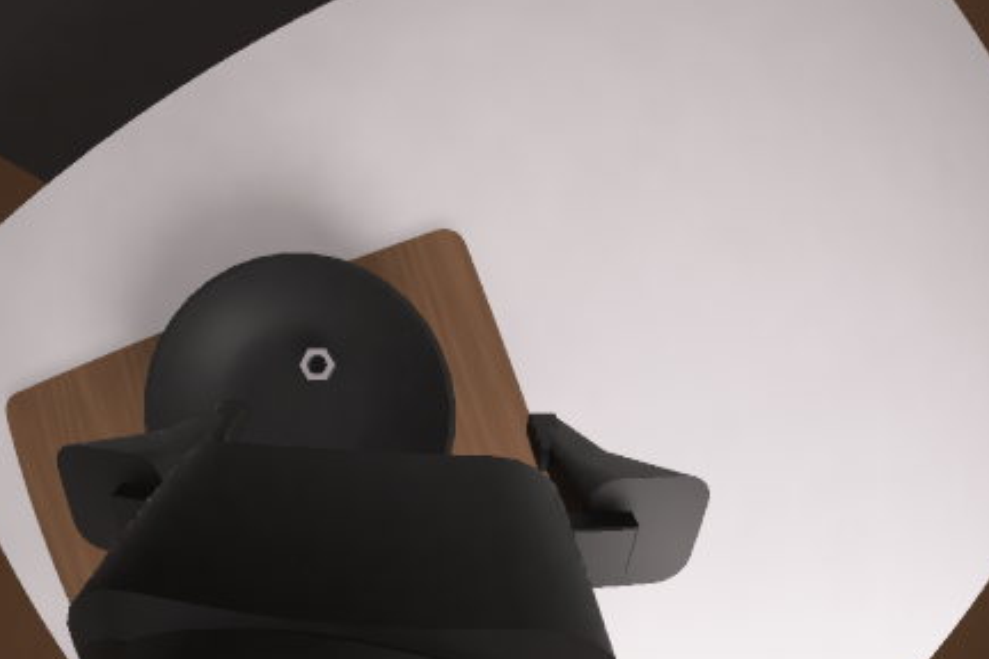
Break down the path from the hand to the spot at pixel (188, 250) into its three gripper-frame parts. Use a full sentence.
=> The TCP reaches the spot at pixel (188, 250) after a tool-frame translation of 130 mm left, 23 mm up and 163 mm forward.
Check the distance from my fingertips to the bowl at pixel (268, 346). Use a full sentence.
=> The gap from the gripper tips to the bowl is around 158 mm.
Compute the distance between the fingertips and the nut. Use a full sentence.
=> The gap between the jaw tips and the nut is about 140 mm.
How far should you strafe to line up with the spot at pixel (8, 438)? Use a full sentence.
=> The arm's lateral step to align the jaws with the spot at pixel (8, 438) is 264 mm left.
Per the end effector's camera, does it need to go up or down to point at the spot at pixel (8, 438)? Use a full sentence.
=> From the wrist cam's viewpoint, getting the tool on the spot at pixel (8, 438) means going down.
